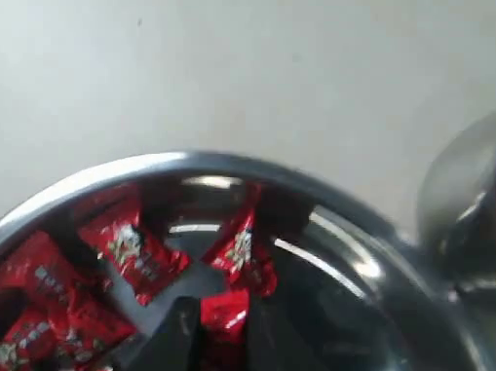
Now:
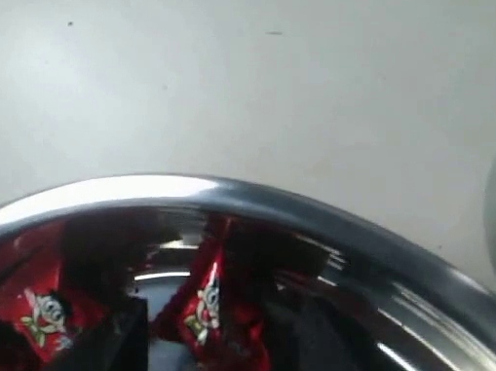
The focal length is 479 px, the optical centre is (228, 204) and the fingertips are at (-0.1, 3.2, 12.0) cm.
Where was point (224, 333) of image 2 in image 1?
[252, 264]
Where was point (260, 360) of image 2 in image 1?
[267, 285]
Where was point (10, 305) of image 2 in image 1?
[99, 234]
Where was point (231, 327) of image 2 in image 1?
[255, 261]
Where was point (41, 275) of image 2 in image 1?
[125, 215]
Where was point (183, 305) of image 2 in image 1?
[222, 241]
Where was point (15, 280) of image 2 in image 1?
[104, 218]
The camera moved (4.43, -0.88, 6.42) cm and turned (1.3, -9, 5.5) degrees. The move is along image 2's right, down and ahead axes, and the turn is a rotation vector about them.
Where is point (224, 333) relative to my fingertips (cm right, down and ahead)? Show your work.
Match in image 1: (252, 264)
Lens distortion: small
With the camera's turn undone = (252, 264) rotated by (-1.3, 9, -5.5) degrees = (335, 270)
Parallax in x = 335 - 224 = 111 px
Pixels from centre = 335 - 228 = 107 px
Depth = (focal length · move right - pixels from centre · move ahead) / parallax = (479 · 4.43 - 107 · 6.42) / 111 = (2121.97 - 686.94) / 111 = 1435.03 / 111 = 12.9 cm
Right of the camera = (x - centre x) · depth / focal length = (224 - 228) · 12.9 / 479 = -0.1 cm
Down from the camera = (y - centre y) · depth / focal length = (333 - 204) · 12.9 / 479 = 3.5 cm
Offset = (right, down, depth) - fingertips = (-0.1, 3.5, 12.9) - (-0.1, 3.2, 12.0) = (0.0, 0.3, 0.9) cm
Between the fingers? maybe
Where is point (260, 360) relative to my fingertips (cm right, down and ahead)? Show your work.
Match in image 1: (267, 285)
Lens distortion: small
With the camera's turn undone = (267, 285) rotated by (-1.3, 9, -5.5) degrees = (353, 291)
Parallax in x = 353 - 260 = 93 px
Pixels from centre = 353 - 228 = 125 px
Depth = (focal length · move right - pixels from centre · move ahead) / parallax = (479 · 4.43 - 125 · 6.42) / 93 = (2121.97 - 802.5) / 93 = 1319.47 / 93 = 14.2 cm
Right of the camera = (x - centre x) · depth / focal length = (260 - 228) · 14.2 / 479 = 0.9 cm
Down from the camera = (y - centre y) · depth / focal length = (360 - 204) · 14.2 / 479 = 4.6 cm
Offset = (right, down, depth) - fingertips = (0.9, 4.6, 14.2) - (-0.1, 3.2, 12.0) = (1.0, 1.4, 2.2) cm
Between the fingers? no
